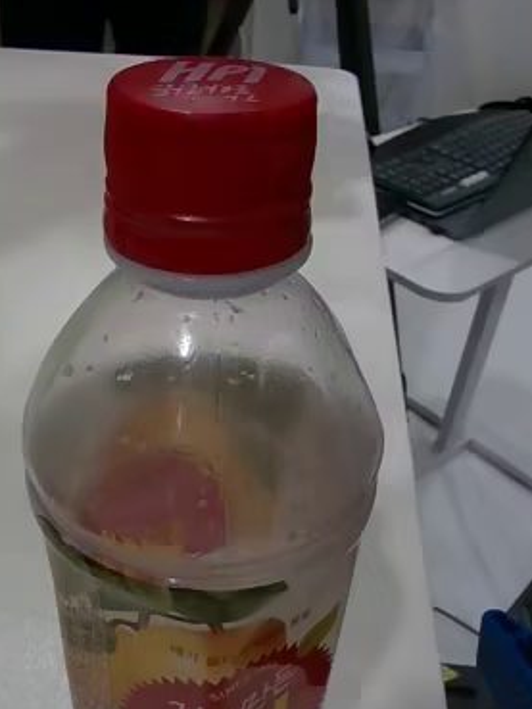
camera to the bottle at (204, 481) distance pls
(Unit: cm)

12 cm

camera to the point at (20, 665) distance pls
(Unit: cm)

25 cm

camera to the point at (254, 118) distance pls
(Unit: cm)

10 cm

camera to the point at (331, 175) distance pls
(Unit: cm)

65 cm

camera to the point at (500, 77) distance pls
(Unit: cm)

265 cm

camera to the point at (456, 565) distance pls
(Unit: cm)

139 cm

